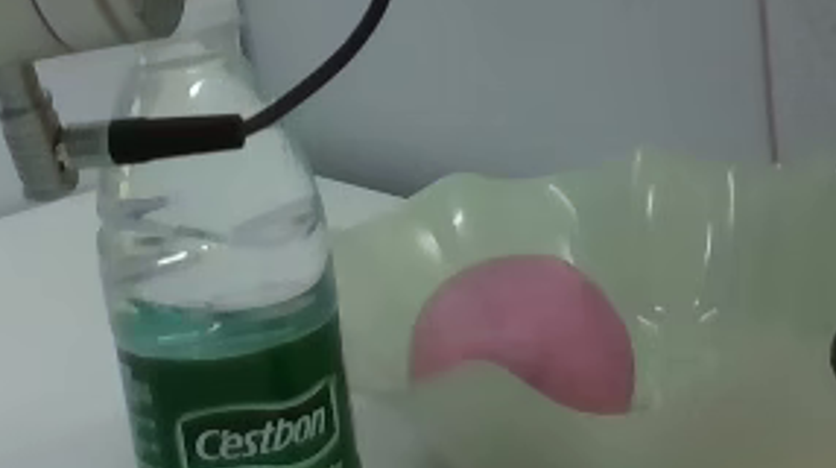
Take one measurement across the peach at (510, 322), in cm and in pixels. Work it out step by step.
Real span ≈ 6.1 cm
Edge pixels: (425, 305), (628, 346)
Span in the image = √((628 - 425)² + (346 - 305)²) = 207 px
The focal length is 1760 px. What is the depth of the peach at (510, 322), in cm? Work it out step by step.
Depth = focal length × real span / span in the image = 1760 × 6.1 / 207 = 51.9 cm
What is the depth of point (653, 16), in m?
0.683
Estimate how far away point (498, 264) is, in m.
0.541
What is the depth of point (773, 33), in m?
0.632
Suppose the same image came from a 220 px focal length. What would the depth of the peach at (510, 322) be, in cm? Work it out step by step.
Depth = focal length × real span / span in the image = 220 × 6.1 / 207 = 6.5 cm
